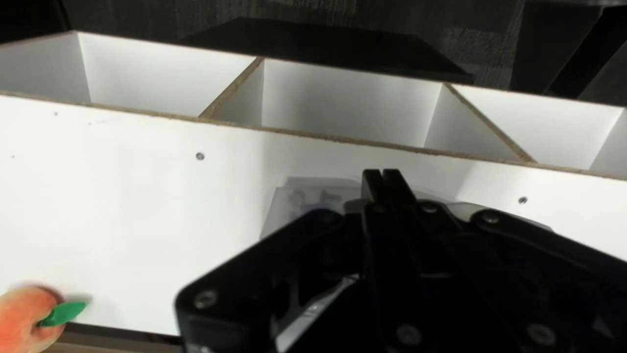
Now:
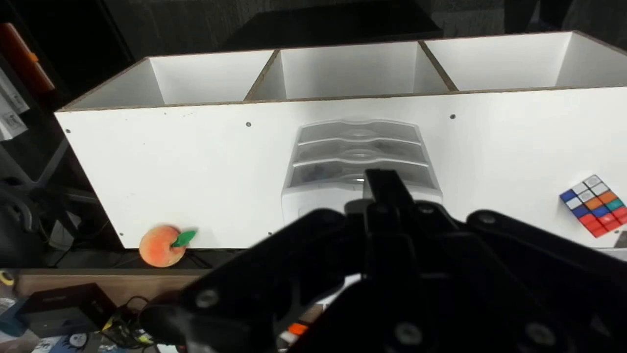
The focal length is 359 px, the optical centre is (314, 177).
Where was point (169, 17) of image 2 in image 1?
out of view
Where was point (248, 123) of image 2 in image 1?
[199, 155]
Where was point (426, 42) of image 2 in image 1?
[454, 86]
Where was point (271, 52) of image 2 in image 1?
[252, 58]
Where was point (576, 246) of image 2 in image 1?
on the gripper
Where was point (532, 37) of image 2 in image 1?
[578, 106]
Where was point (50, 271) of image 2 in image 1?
out of view
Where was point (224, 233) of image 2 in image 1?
[132, 311]
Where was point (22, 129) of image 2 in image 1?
out of view
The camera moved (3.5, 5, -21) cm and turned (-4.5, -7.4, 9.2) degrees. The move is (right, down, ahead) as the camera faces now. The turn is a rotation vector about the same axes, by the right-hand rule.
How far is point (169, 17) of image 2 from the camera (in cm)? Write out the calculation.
Same point in image 1: out of view, so can't triangulate
Estimated depth ≈ 124.3 cm
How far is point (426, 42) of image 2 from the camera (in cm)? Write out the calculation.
Same point in image 1: (454, 86)
Lens distortion: small
Corrected for the turn = (454, 86) rotated by (4.5, 7.4, -9.2) degrees = (494, 22)
Disparity in x = 494 - 426 = 68 px
Pixels from centre = 494 - 314 = 180 px
Depth = (focal length × move right - pixels from centre × move ahead) / disparity = (359 × 3.5 - 180 × (-21)) / 68 = (1256.5 - (-3780)) / 68 = 5036.5 / 68 = 74.1 cm
